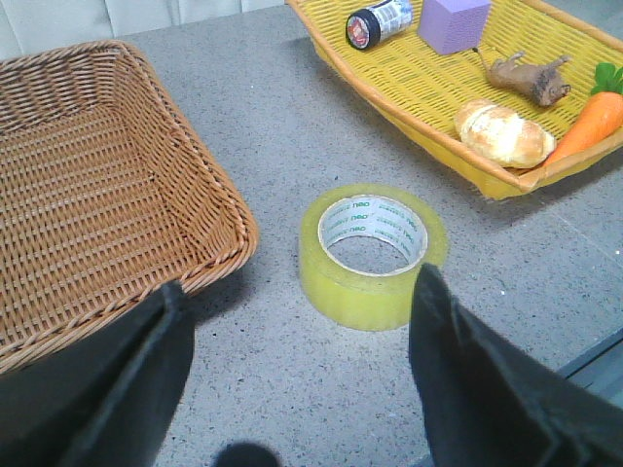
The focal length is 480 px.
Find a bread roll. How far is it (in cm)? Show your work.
Pixel: (492, 128)
Edge pixels: (458, 111), (544, 159)
Apparent span = √((544 − 458)² + (159 − 111)²) = 98 px
Real span ≈ 9.0 cm
Distance = focal length × real span ÷ apparent span = 480 × 9.0 ÷ 98 = 44.1 cm
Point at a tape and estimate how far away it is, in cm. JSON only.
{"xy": [362, 301], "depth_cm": 32.5}
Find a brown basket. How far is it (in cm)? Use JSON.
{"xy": [120, 206], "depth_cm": 41.3}
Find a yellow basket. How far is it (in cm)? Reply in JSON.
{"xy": [419, 87], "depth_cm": 57.4}
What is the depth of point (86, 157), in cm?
45.9
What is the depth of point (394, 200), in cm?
37.9
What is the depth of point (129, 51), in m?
0.487
